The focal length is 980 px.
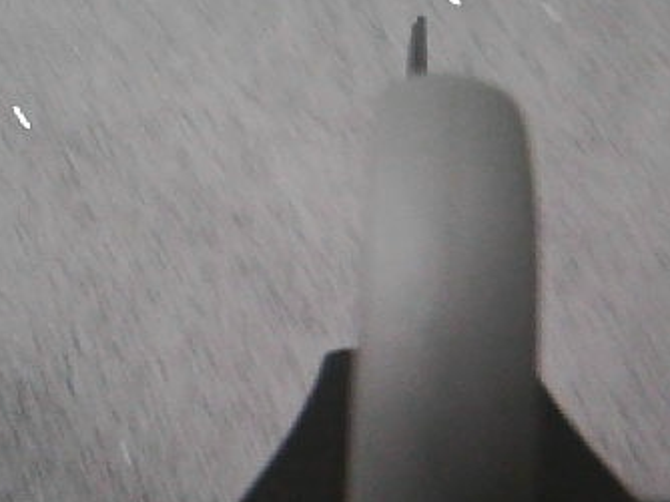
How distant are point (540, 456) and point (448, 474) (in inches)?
1.02

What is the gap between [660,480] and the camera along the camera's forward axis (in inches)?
14.06

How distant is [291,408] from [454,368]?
0.343 metres

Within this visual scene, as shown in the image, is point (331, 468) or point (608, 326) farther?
point (608, 326)

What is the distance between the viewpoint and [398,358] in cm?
6.4

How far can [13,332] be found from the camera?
0.444 m

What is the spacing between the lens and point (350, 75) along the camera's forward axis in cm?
47.0

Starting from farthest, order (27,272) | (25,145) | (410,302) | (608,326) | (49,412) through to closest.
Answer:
1. (25,145)
2. (27,272)
3. (49,412)
4. (608,326)
5. (410,302)

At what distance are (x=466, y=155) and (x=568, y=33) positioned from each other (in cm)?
41.3

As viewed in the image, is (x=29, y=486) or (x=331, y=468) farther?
(x=29, y=486)

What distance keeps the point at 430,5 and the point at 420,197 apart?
43.3cm

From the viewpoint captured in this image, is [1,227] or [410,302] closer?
[410,302]

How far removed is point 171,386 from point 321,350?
0.063 metres

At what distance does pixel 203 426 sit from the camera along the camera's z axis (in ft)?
1.330

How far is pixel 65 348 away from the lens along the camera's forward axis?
0.435 metres

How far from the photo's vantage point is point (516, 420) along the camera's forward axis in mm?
66

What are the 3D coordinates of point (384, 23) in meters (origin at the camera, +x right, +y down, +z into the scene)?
(0.024, -0.113, 0.481)

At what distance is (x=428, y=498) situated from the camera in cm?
6.3

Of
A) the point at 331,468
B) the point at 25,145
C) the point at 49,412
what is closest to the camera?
the point at 331,468

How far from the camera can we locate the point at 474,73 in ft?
1.493

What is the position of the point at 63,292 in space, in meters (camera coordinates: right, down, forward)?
(-0.118, 0.017, 0.448)

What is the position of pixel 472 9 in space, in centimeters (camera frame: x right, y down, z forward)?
(6.7, -11.9, 47.3)

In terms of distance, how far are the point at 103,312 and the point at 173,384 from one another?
4.9cm
